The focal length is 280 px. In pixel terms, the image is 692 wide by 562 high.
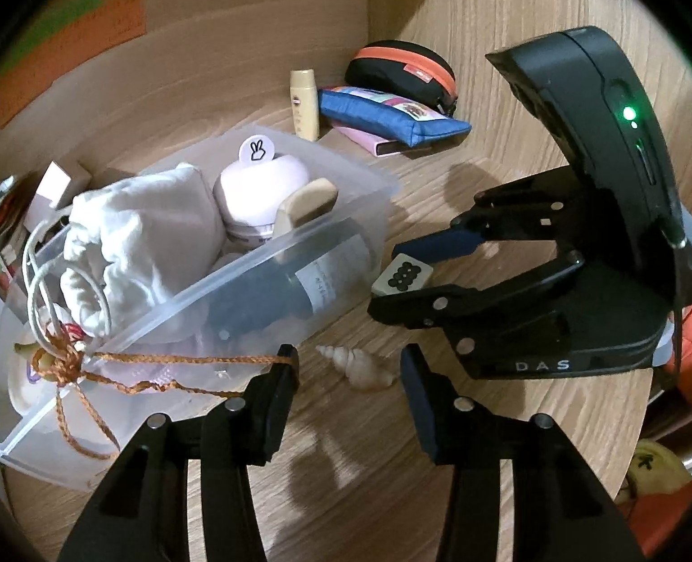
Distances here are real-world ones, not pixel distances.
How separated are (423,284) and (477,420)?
0.096 meters

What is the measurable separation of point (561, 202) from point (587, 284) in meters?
0.060

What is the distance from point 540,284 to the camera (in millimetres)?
84

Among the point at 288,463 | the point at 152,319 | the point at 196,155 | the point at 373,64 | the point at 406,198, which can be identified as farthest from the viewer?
the point at 373,64

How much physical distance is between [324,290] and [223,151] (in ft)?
0.503

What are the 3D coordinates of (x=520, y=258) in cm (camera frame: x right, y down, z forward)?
(13.5, -1.8, 18.5)

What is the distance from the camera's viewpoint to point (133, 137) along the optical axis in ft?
0.703

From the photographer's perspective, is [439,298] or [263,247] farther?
[439,298]

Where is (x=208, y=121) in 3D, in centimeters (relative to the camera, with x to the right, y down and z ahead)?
(-17.0, -19.6, 26.9)

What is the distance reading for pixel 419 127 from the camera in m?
0.236

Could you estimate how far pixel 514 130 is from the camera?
24.9 cm

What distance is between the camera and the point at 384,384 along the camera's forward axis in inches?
5.06

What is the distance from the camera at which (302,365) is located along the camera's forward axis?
14.1 cm

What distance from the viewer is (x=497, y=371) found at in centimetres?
8.3

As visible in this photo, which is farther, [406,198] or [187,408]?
[406,198]

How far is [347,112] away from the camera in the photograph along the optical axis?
284 mm

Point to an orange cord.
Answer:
[171, 360]

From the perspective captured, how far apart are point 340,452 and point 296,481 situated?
0.083 ft
